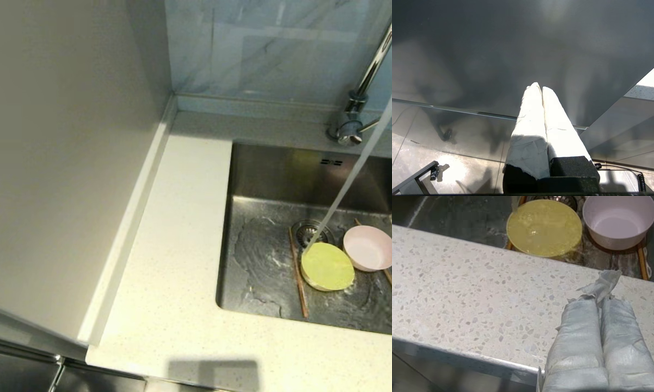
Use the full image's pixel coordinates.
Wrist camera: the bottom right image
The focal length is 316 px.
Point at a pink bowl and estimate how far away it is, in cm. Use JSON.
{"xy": [619, 216], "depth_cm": 55.0}
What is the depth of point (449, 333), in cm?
23.9
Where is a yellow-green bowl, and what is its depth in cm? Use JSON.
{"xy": [542, 228], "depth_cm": 50.5}
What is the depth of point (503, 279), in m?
0.26
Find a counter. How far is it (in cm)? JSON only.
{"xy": [398, 276], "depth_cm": 25.5}
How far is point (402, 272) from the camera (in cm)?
25.7
